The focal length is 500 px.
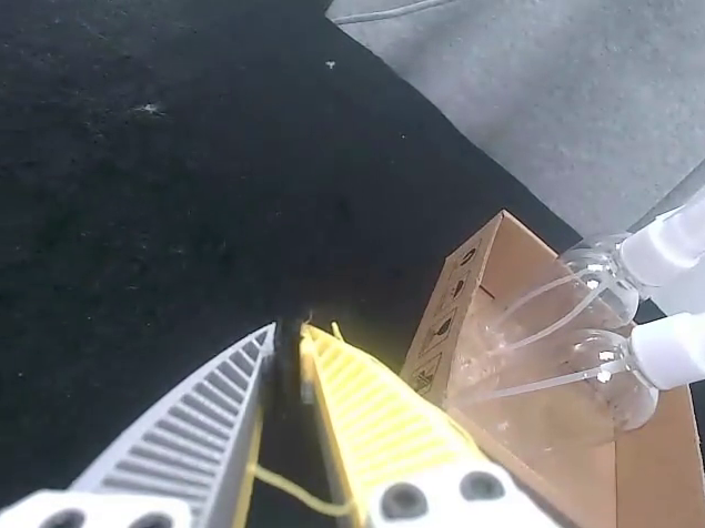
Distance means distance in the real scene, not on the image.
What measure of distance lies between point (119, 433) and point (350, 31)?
16.32 inches

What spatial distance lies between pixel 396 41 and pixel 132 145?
31.1 cm

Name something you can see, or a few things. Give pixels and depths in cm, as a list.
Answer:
- box (463, 298): 25.0 cm

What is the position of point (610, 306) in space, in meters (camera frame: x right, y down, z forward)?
(0.114, 0.019, 0.228)

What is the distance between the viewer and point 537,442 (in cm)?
26.3

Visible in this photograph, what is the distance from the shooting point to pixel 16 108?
8.52 inches

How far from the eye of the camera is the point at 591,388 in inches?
7.97

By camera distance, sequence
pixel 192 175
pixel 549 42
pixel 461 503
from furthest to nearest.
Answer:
pixel 549 42 > pixel 192 175 > pixel 461 503

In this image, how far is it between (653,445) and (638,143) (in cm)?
26.5

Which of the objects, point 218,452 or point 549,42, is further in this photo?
point 549,42

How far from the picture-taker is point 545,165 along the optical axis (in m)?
0.48

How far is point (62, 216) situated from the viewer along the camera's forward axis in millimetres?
202

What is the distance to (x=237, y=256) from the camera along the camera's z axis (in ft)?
0.78

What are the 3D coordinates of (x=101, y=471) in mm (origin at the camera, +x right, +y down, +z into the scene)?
(-42, 35, 85)

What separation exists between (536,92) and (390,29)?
0.476 ft

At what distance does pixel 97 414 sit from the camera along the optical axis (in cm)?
17.2

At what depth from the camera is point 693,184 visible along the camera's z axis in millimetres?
439

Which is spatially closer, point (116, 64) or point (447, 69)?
point (116, 64)
